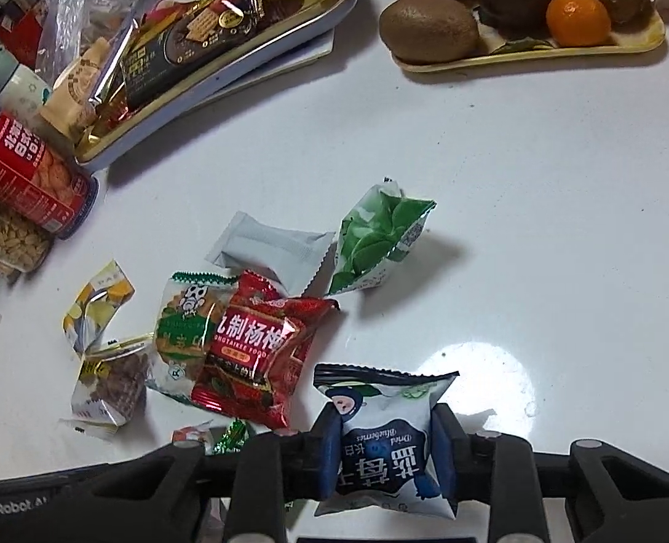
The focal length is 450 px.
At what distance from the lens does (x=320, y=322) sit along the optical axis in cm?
24.3

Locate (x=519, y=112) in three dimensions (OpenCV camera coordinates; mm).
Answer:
(106, -96, 244)

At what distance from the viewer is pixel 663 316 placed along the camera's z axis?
6.49 inches

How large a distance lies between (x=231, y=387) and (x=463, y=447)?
147 mm

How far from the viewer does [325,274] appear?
253mm

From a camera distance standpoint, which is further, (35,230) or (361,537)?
(35,230)

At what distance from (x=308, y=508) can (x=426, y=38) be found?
27.0cm

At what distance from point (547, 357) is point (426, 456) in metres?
0.097

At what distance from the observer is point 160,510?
0.064m

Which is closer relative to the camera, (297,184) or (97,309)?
(297,184)

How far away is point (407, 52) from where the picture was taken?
0.886ft

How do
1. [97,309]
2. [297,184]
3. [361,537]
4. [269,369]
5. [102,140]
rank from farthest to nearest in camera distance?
1. [102,140]
2. [97,309]
3. [297,184]
4. [269,369]
5. [361,537]

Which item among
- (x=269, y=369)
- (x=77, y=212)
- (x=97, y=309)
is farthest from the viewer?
(x=77, y=212)

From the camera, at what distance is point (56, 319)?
379 mm

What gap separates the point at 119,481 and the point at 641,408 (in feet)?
0.618

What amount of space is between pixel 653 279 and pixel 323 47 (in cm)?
27.3

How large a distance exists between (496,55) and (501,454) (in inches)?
9.83

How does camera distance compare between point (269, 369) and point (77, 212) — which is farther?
point (77, 212)

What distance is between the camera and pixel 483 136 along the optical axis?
247 mm

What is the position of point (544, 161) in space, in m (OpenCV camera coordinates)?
(0.111, -0.061, 0.223)

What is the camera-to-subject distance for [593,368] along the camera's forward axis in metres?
0.172

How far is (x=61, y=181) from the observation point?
392 millimetres

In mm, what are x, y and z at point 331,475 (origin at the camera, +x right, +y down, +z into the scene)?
(-1, 48, 102)
